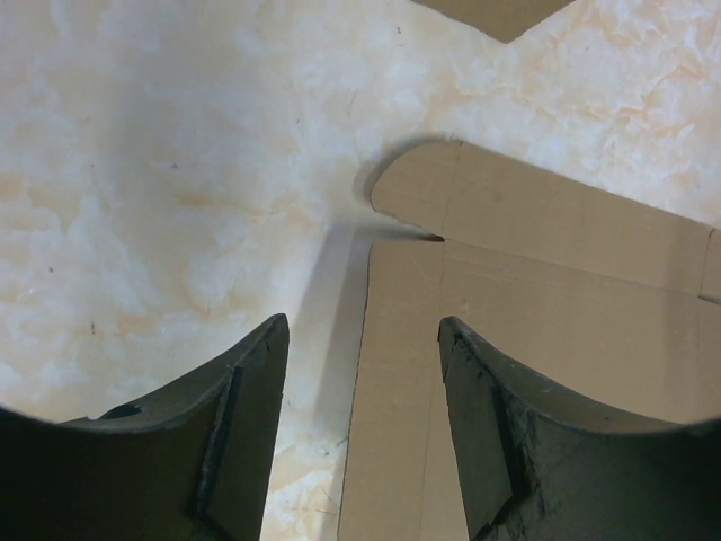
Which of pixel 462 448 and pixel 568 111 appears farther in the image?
pixel 568 111

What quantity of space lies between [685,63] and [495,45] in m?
0.168

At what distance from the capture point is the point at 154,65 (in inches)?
8.27

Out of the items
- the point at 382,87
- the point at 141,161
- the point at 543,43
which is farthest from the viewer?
the point at 543,43

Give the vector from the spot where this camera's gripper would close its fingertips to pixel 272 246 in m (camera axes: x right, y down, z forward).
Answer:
(-0.053, -0.033, 0.095)

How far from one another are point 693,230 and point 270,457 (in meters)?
0.387

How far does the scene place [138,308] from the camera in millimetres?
227

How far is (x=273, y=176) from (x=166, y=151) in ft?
0.177

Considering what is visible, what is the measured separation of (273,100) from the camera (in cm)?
23.1

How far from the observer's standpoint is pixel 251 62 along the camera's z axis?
0.224 m

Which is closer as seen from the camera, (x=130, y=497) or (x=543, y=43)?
(x=130, y=497)

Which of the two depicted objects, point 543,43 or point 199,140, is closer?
point 199,140

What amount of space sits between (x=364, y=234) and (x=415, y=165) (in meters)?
0.051

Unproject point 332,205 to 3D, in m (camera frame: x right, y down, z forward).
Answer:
(-0.019, -0.037, 0.252)

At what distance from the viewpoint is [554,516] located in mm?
66

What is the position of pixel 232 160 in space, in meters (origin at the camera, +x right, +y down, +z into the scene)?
(-0.070, -0.058, 0.230)

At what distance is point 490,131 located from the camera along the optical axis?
27.8 cm

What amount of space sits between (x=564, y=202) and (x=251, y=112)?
21.7 cm

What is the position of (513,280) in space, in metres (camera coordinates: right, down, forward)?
(0.101, 0.006, 0.303)

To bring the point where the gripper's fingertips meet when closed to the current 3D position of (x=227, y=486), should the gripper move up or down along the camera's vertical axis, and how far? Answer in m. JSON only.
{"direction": "down", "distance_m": 0.023}

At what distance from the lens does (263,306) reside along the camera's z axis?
0.249m

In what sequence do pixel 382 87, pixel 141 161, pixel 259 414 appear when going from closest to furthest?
pixel 259 414
pixel 141 161
pixel 382 87

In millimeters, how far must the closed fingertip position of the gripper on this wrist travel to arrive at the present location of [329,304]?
116

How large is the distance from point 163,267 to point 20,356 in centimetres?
7.9

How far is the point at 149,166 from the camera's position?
0.217m

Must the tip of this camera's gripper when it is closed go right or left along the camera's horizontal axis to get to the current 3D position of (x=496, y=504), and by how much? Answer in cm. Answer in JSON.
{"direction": "right", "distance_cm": 2.5}

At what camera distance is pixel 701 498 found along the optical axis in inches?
1.55
